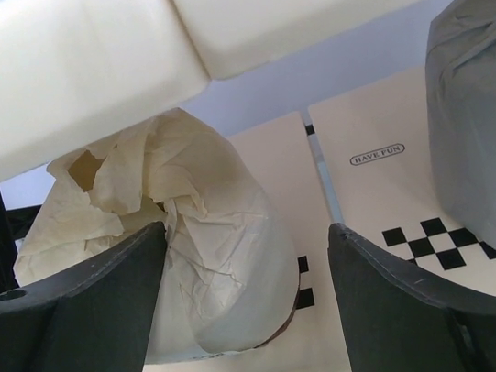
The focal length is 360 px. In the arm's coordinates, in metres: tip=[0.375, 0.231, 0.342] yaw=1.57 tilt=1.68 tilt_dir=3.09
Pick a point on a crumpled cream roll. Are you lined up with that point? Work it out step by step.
Crumpled cream roll: at (215, 254)
Spot straight below the gripper: (244, 229)
Gap right in the picture ~ -0.010 m
Gap up in the picture ~ -0.012 m
Picture right, in the arm's axes = (cos(yaw), sin(yaw)) = (cos(1.57), sin(1.57)) = (0.001, 1.000)
Picture up, in the arm's axes = (-sin(yaw), cos(yaw)) = (-1.000, 0.001)
Move = gap right * picture right + gap up * picture up = -0.010 * (0.001, 1.000) + (-0.012) * (-1.000, 0.001) = (0.012, -0.010) m
Target = tip + move = (0.375, 0.231) + (0.012, -0.010) = (0.387, 0.221) m
Length of the move = sqrt(0.012**2 + (-0.010)**2) = 0.016 m
Lined up (within 0.02 m)? 0.016 < 0.02, so yes
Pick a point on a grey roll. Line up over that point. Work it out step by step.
Grey roll: at (482, 136)
Spot straight below the gripper: (244, 229)
Gap right in the picture ~ 0.104 m
Gap up in the picture ~ 0.029 m
Picture right, in the arm's axes = (cos(yaw), sin(yaw)) = (cos(1.57), sin(1.57)) = (0.001, 1.000)
Picture up, in the arm's axes = (-sin(yaw), cos(yaw)) = (-1.000, 0.001)
Move = gap right * picture right + gap up * picture up = 0.104 * (0.001, 1.000) + 0.029 * (-1.000, 0.001) = (-0.029, 0.104) m
Target = tip + move = (0.375, 0.231) + (-0.029, 0.104) = (0.346, 0.335) m
Length of the move = sqrt((-0.029)**2 + 0.104**2) = 0.108 m
Lined up to begin with (within 0.02 m)? 0.108 >= 0.02, so no
